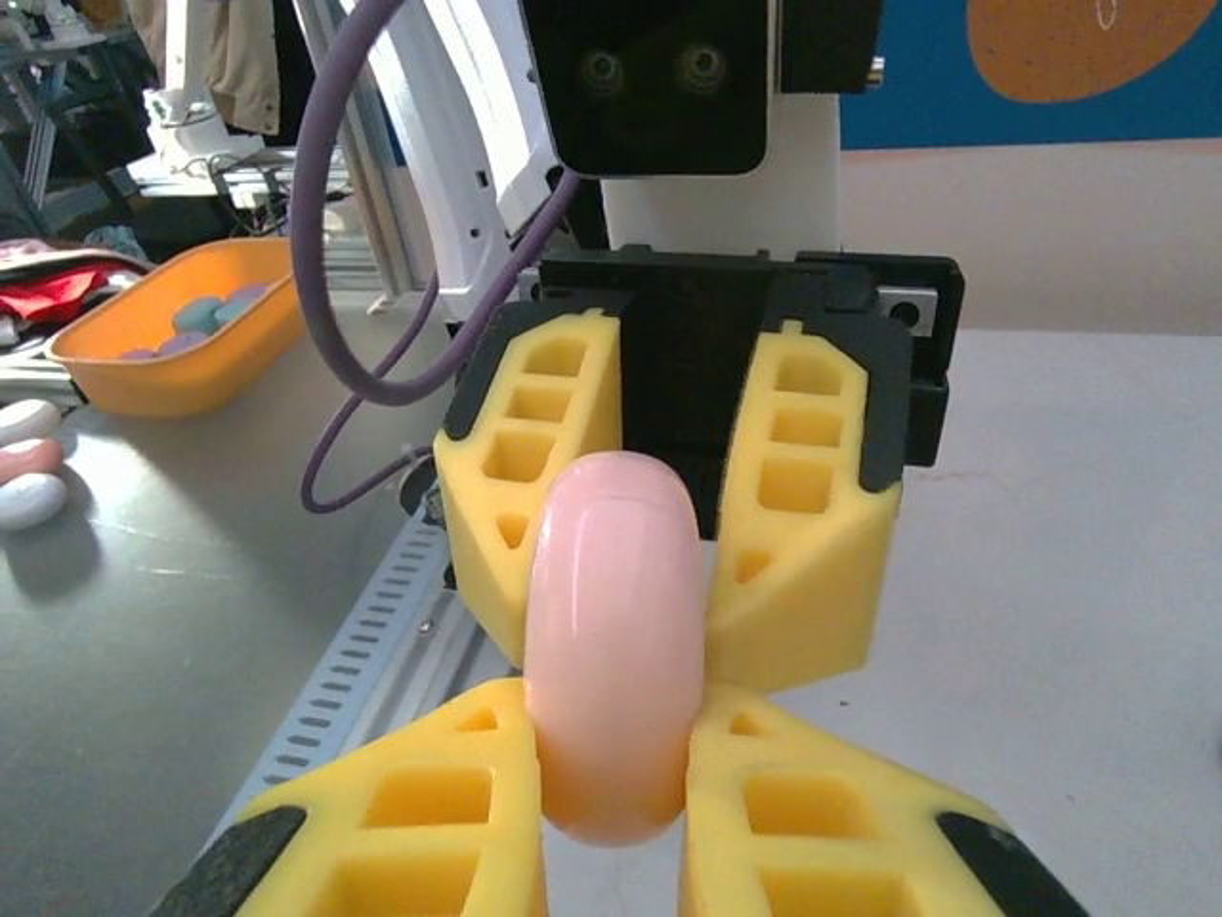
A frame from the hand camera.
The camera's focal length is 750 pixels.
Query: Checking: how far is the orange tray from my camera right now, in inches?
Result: It's 23.6 in away.
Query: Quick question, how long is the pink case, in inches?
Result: It's 1.7 in long.
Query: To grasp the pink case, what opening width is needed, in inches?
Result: About 0.7 in across.
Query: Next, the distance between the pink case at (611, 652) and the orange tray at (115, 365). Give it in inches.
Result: 26.2 in
